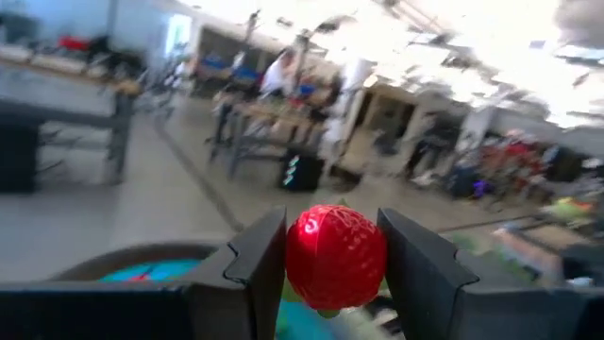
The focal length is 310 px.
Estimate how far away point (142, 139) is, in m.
4.115
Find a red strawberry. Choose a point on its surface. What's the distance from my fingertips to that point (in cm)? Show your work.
Where the fingertips would meet: pixel (332, 225), depth ≈ 11.0 cm
Red strawberry: pixel (336, 241), depth ≈ 8.8 cm
Ahead = object depth − fingertip depth = 8.8 − 11.0 = -2.2 cm
Right of the fingertips ≈ -0.1 cm
Down from the fingertips ≈ 0.1 cm
Straight-line distance = √(ahead² + right² + down²) = √((-2.2)² + (-0.1)² + 0.1²) = 2.2 cm
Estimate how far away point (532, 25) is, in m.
4.025
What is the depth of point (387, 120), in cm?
560.7
